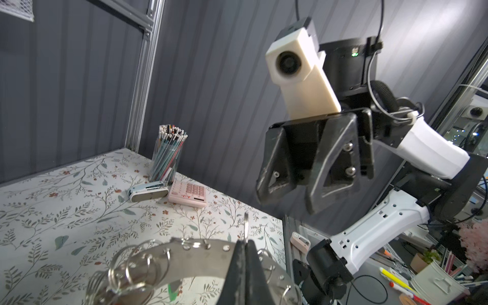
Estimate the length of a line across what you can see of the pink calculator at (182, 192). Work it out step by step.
True size: about 11.6 cm
Edges: (170, 190), (206, 198)
Size in pixels = sqrt((206 - 170)^2 + (198 - 190)^2) = 37 px
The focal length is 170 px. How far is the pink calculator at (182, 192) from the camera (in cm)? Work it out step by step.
Depth = focal length * true size / size in pixels = 170 * 11.6 / 37 = 53.3 cm
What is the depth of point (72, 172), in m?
0.495
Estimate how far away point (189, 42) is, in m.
0.622
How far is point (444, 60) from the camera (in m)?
0.517
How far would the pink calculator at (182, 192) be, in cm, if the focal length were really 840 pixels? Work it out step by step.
Depth = focal length * true size / size in pixels = 840 * 11.6 / 37 = 263.4 cm
